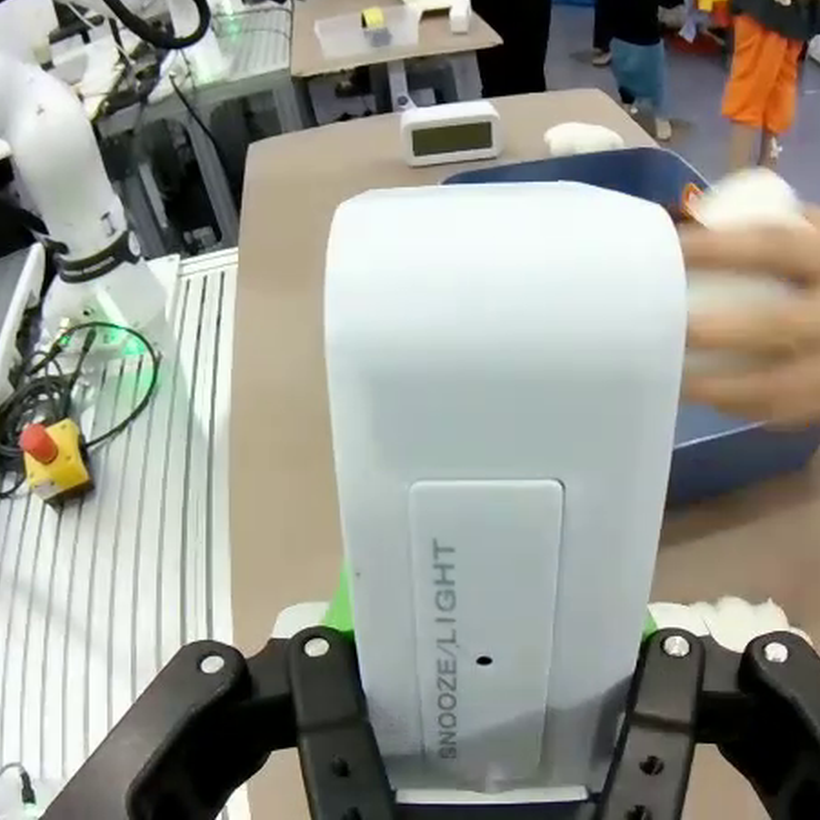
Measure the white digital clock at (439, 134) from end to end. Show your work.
Real size ≈ 13.0 cm
Edges: (403, 139), (499, 127)
Apparent size = √((499 − 403)² + (139 − 127)²) = 97 px
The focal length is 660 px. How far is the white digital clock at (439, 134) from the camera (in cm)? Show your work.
Distance = focal length × real size / apparent size = 660 × 13.0 / 97 = 88.5 cm
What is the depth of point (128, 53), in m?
1.93
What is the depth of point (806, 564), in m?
0.45
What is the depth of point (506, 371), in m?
0.08
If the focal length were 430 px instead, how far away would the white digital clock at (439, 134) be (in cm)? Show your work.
Distance = focal length × real size / apparent size = 430 × 13.0 / 97 = 57.6 cm
